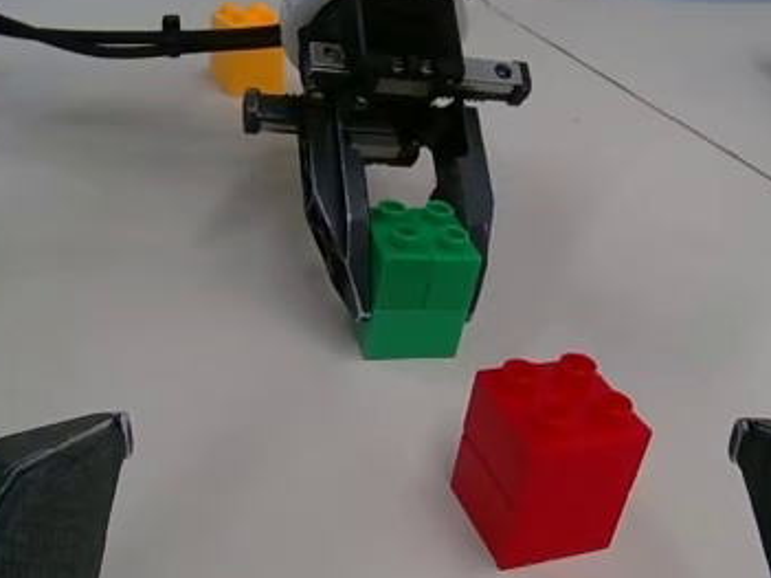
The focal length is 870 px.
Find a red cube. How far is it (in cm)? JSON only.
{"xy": [554, 442], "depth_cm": 18.8}
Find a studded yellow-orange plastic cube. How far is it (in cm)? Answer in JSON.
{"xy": [242, 71], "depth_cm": 43.6}
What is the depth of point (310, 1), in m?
0.27
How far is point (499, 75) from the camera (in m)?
0.29
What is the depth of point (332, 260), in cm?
26.9
